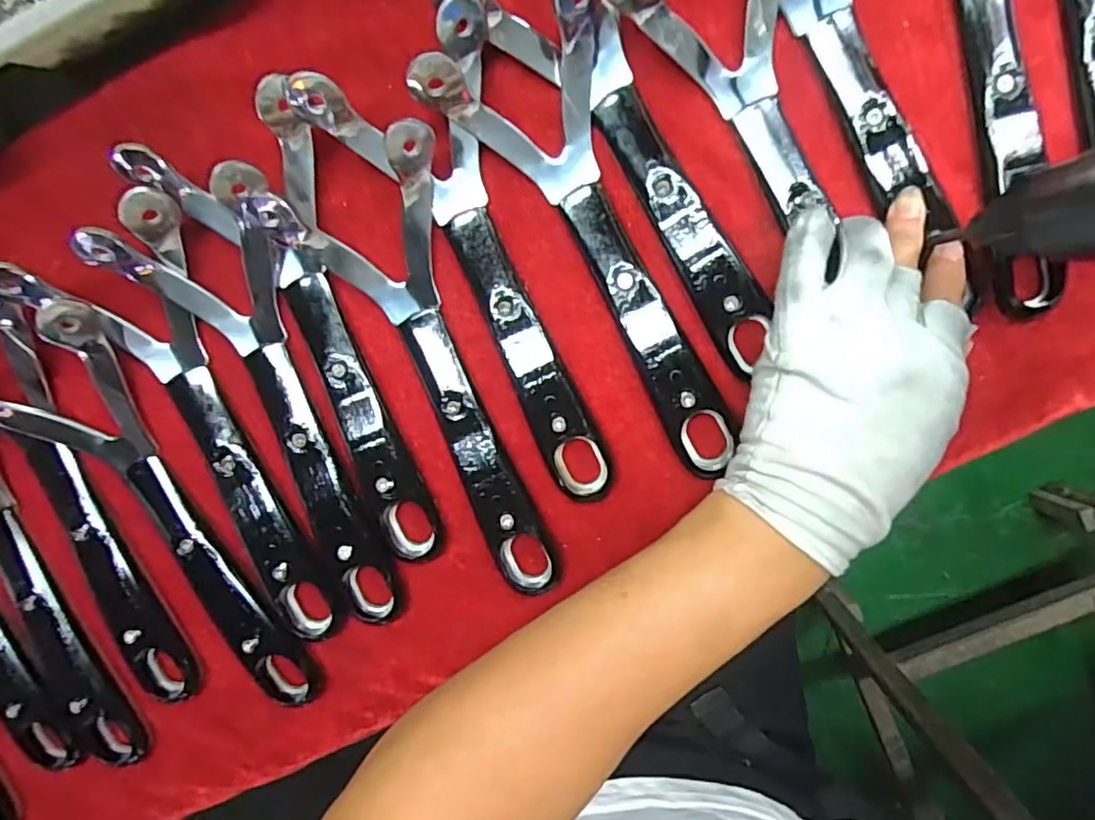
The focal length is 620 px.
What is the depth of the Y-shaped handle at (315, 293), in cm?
29.0
